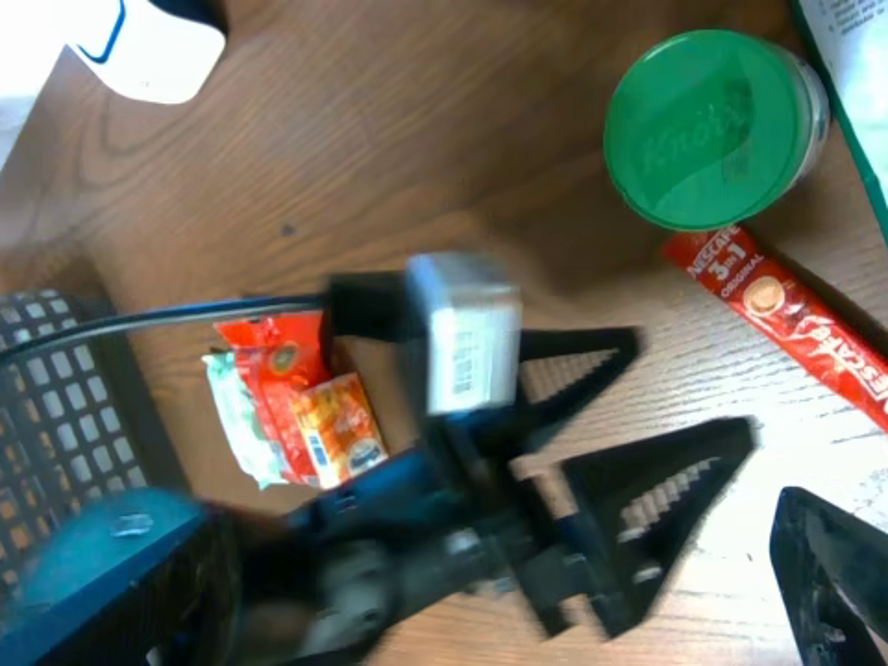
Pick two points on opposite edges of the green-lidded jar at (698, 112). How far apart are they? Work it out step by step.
Real size ≈ 6.4 cm
Endpoints: (646, 55), (776, 198)
Size in the image = √((776 - 646)² + (198 - 55)²) = 193 px
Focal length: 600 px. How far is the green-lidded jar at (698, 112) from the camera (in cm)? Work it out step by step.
Distance = focal length · real size / size in the image = 600 · 6.4 / 193 = 19.9 cm
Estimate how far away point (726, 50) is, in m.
0.189
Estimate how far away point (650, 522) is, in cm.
21.4
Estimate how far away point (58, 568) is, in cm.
14.6
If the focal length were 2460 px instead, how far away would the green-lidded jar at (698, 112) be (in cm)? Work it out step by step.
Distance = focal length · real size / size in the image = 2460 · 6.4 / 193 = 81.6 cm
